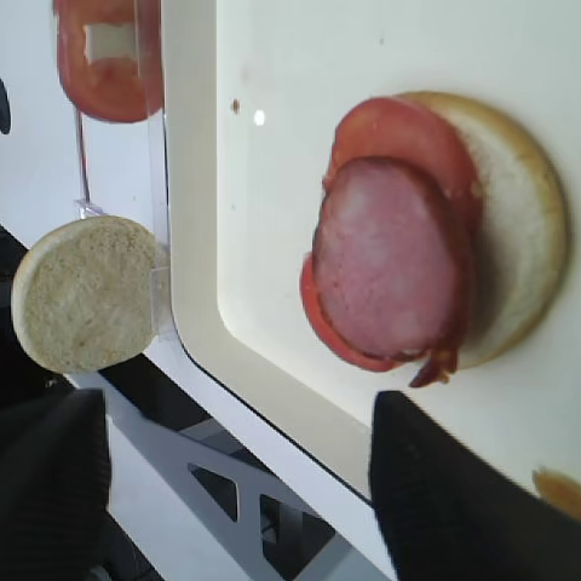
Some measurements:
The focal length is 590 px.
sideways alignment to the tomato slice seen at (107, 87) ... left by 63 millimeters
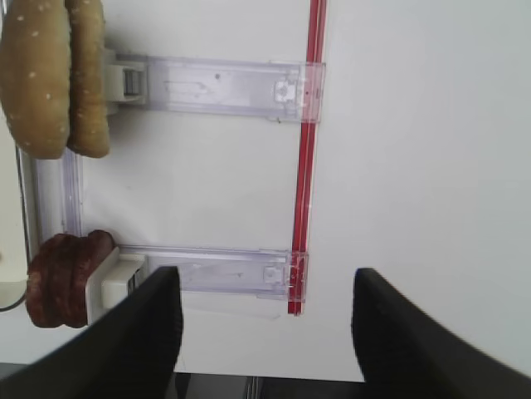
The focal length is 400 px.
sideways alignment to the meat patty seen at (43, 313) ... left by 132 millimeters
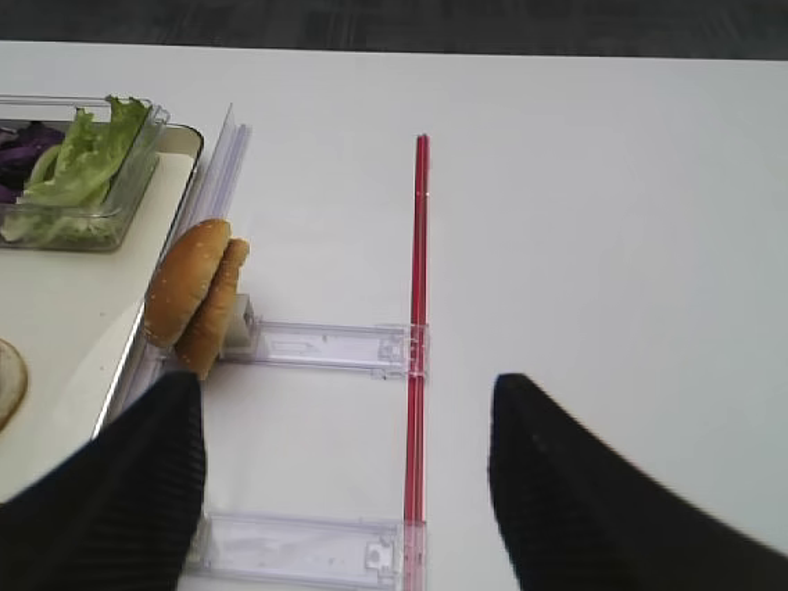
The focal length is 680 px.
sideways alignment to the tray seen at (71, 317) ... left by 190 millimeters
